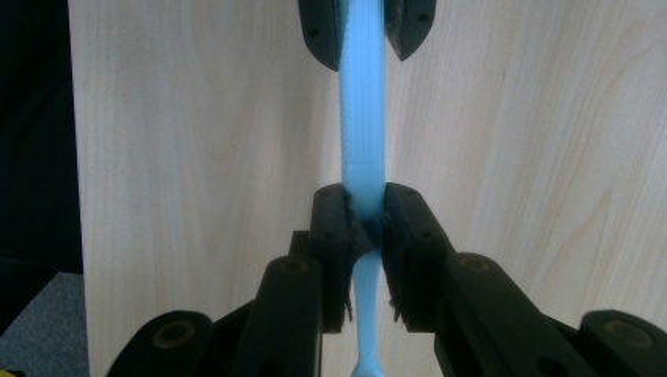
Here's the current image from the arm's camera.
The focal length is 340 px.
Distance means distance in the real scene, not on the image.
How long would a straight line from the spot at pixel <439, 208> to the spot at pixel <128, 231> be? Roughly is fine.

154mm.

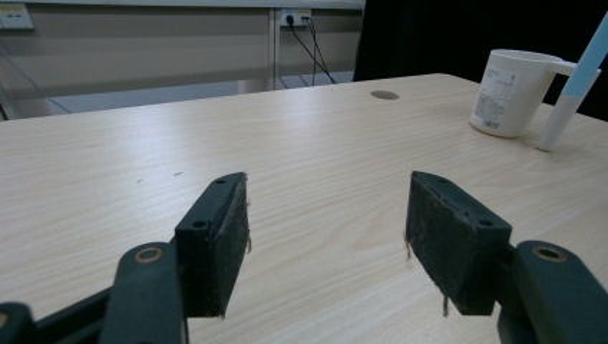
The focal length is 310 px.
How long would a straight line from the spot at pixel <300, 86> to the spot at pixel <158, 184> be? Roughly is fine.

1581mm.

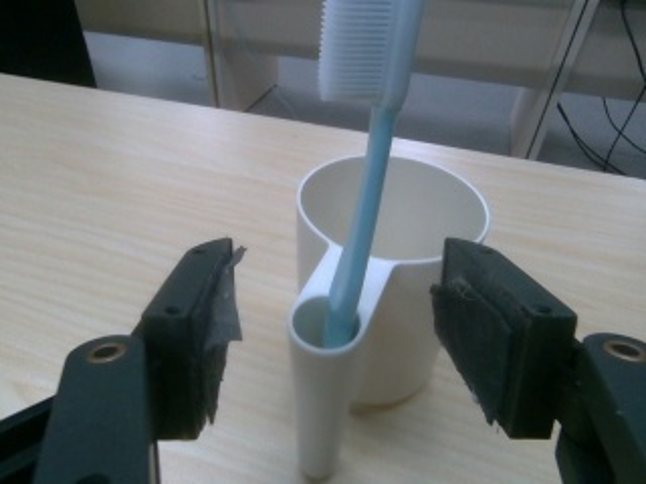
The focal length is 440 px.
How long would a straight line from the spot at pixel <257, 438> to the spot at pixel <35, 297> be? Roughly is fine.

166mm.

